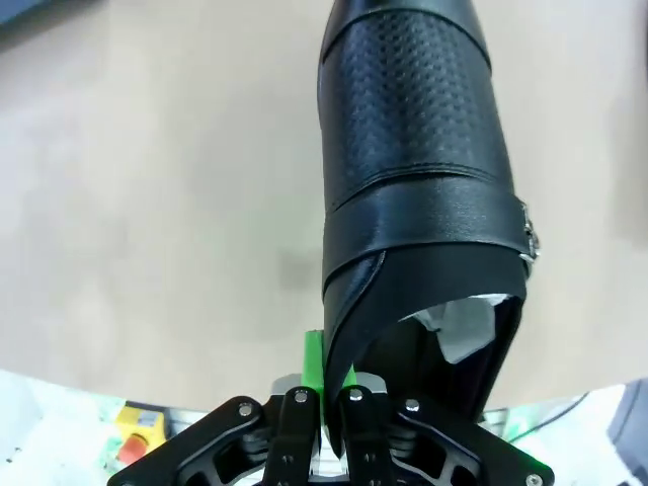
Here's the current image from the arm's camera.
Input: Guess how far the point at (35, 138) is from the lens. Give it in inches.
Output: about 10 in
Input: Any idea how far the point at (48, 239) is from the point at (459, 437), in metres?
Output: about 0.36 m
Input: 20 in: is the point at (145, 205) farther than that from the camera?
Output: no
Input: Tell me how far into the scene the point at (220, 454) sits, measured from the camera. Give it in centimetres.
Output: about 9 cm
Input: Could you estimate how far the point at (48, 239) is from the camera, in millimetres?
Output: about 279 mm
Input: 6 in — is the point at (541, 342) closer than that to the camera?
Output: no
